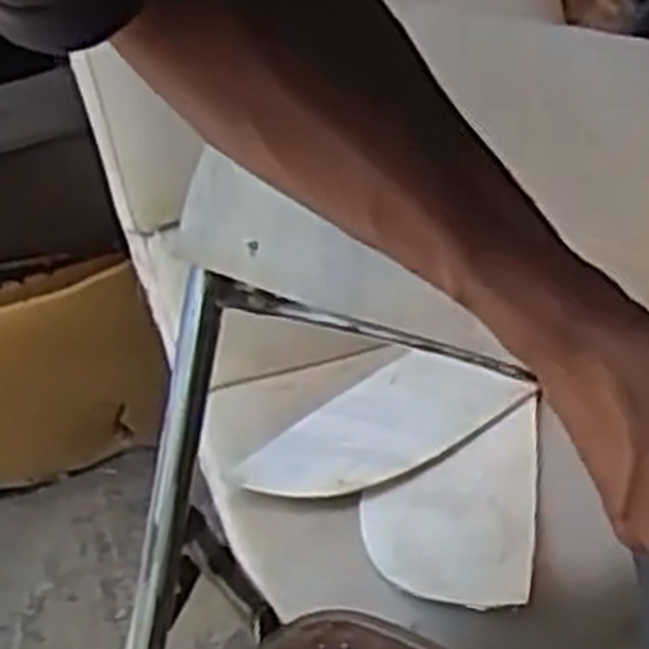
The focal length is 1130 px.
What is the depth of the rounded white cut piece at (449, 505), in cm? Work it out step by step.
Opposite edges: (522, 404), (522, 606)
True size ≈ 17.8 cm
Size in pixels = 606 - 404 = 202 px
Distance from the camera = focal length × true size / size in pixels = 1130 × 17.8 / 202 = 99.6 cm
